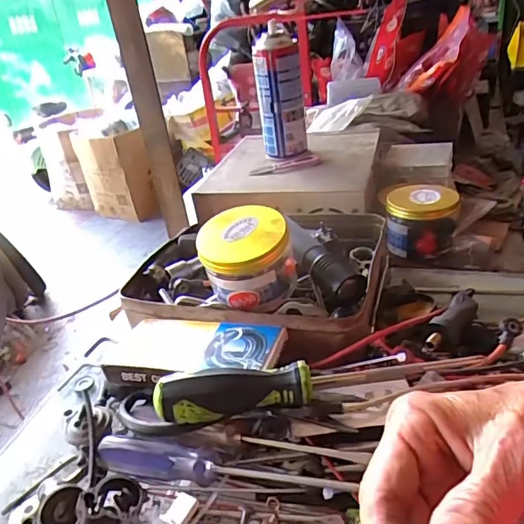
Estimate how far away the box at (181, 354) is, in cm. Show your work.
Edges: (109, 353), (280, 353)
Real size ≈ 14.3 cm
Apparent size = 280 - 109 = 171 px
Focal length ≈ 490 px
Distance = focal length × real size / apparent size = 490 × 14.3 / 171 = 41.0 cm
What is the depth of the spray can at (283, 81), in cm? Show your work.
Edges: (272, 20), (286, 158)
Real size ≈ 19.9 cm
Apparent size = √((286 - 272)² + (158 - 20)²) = 139 px
Distance = focal length × real size / apparent size = 490 × 19.9 / 139 = 70.2 cm
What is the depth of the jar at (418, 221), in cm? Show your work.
Edges: (385, 210), (459, 210)
Real size ≈ 8.9 cm
Apparent size = 459 - 385 = 74 px
Distance = focal length × real size / apparent size = 490 × 8.9 / 74 = 58.9 cm
